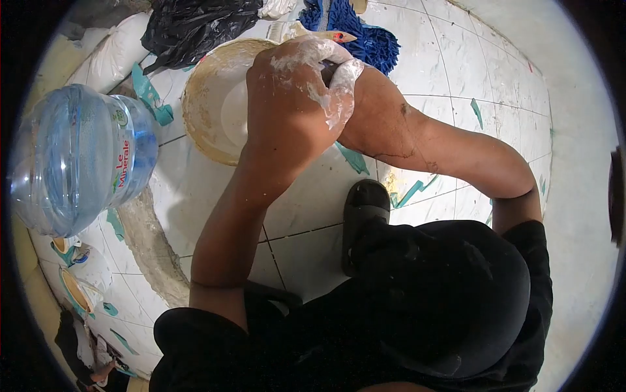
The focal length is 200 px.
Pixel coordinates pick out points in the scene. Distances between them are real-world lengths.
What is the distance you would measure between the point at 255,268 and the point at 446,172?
18.87 inches

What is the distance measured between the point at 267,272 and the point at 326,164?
1.030 ft

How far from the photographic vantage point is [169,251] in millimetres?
421

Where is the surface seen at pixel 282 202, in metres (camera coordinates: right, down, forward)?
(-0.079, 0.011, 0.454)

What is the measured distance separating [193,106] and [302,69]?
215mm

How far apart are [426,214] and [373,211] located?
221 millimetres

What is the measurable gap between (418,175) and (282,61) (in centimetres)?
49.9

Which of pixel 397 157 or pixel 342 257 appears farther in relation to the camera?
pixel 342 257

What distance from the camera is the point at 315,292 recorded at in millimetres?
527

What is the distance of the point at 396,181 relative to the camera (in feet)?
1.60

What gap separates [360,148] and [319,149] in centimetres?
6.0

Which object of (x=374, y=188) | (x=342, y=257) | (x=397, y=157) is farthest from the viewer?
(x=342, y=257)

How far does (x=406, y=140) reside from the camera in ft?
0.47

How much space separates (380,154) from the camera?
16.7cm

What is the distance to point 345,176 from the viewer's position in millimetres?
460

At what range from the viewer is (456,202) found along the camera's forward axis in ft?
1.82

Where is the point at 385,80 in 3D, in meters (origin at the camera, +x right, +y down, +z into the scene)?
(0.059, -0.101, 0.145)

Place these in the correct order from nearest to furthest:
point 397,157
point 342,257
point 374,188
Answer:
point 397,157 < point 374,188 < point 342,257

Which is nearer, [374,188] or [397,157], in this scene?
[397,157]

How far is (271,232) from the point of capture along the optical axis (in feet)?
1.54

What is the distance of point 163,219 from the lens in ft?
1.32

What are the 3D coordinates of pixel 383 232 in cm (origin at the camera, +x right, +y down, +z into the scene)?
(16.2, 8.7, 46.6)
